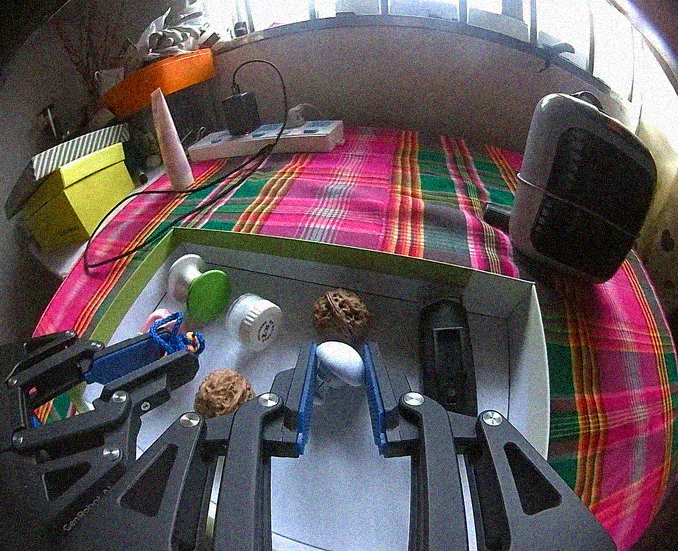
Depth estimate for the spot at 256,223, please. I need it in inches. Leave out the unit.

8.4

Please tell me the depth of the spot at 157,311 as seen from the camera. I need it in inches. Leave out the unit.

5.3

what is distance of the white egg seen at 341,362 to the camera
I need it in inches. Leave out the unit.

4.2

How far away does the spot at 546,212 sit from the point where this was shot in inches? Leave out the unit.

5.0

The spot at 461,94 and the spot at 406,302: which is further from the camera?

spot at 461,94

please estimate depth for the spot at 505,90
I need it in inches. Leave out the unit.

11.4

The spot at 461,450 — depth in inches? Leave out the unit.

2.5

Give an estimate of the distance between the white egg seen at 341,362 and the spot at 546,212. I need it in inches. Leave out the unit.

6.4

